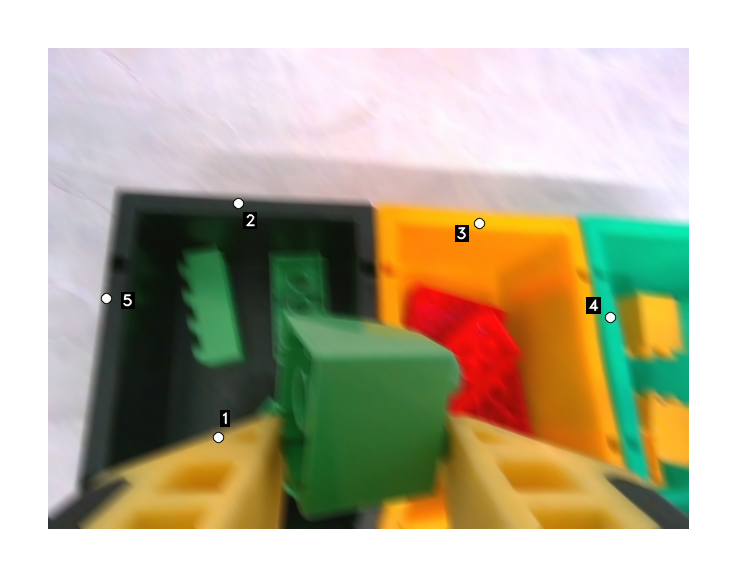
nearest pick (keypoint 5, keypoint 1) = keypoint 1
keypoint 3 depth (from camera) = 21 cm
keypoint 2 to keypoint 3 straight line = 12 cm
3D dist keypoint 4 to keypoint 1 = 21 cm
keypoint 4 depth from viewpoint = 21 cm
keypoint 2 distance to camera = 19 cm
